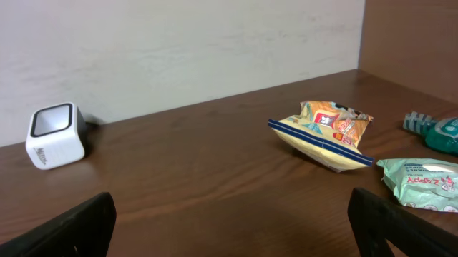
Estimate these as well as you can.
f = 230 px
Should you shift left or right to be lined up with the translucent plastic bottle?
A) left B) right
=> B
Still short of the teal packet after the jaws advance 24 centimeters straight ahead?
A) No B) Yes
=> A
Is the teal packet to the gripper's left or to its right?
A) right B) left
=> A
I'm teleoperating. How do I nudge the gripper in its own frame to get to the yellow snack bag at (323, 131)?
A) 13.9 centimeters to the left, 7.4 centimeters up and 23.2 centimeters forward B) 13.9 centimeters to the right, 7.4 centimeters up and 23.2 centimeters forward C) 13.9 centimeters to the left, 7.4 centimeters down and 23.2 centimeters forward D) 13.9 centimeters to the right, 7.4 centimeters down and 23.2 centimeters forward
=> D
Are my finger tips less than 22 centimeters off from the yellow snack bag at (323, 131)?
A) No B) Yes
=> A
